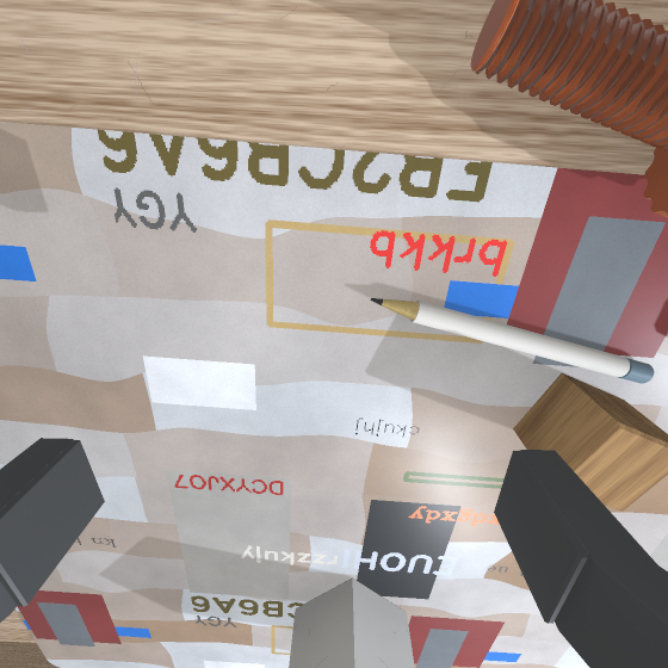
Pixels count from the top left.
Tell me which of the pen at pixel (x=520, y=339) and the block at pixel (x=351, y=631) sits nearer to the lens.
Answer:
That would be the pen.
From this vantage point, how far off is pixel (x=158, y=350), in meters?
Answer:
It's 0.147m away.
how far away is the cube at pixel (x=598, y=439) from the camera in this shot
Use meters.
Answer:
Somewhere near 0.120m.
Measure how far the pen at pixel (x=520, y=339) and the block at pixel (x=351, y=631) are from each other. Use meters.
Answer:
~0.192m
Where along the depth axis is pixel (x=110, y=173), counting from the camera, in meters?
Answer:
Somewhere near 0.116m.
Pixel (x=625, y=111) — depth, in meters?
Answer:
The camera is 0.083m from pixel (x=625, y=111).
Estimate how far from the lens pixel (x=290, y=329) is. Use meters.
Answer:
It's roughly 0.141m from the lens.
